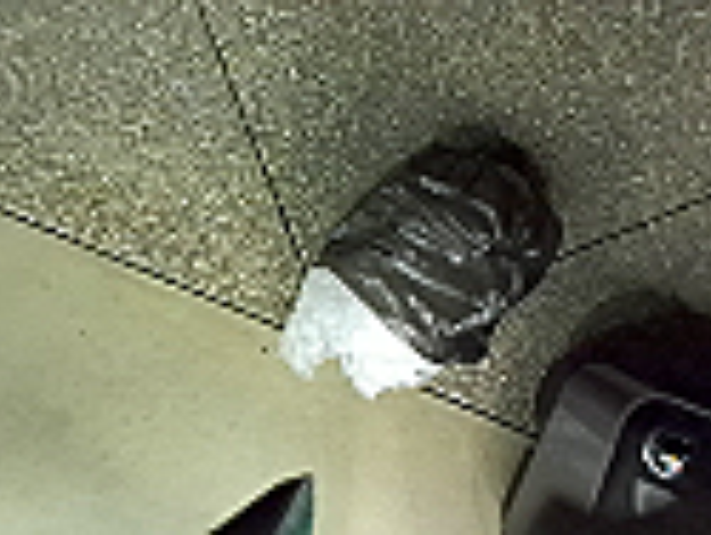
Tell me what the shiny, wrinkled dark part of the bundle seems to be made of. It seems to be made of thin plastic.
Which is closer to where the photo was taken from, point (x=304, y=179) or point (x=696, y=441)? point (x=696, y=441)
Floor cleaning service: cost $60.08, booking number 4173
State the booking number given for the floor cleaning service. The booking number is 4173.
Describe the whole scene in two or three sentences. A crinkled, shiny black bundle with a ragged white part at one end lies across the edge between a speckled surface and a plain beige one. Thin dark lines divide the speckled surface into sections. A dark device with rounded edges is partly visible at the lower right, and a dark pointed tip pokes in at the bottom.
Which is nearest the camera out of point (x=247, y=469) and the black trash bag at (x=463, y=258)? black trash bag at (x=463, y=258)
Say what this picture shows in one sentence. The picture shows a crumpled black and white bundle lying where a speckled surface meets a plain beige one.
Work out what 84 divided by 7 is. It's 12.
